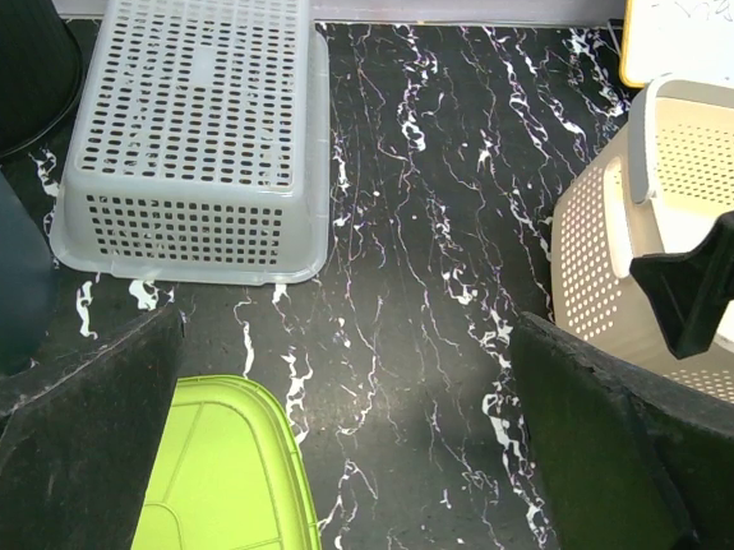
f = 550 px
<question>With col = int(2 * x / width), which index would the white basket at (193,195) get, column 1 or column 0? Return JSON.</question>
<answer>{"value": "column 0"}</answer>
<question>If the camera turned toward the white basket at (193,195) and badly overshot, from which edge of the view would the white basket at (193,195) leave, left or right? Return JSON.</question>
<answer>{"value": "right"}</answer>
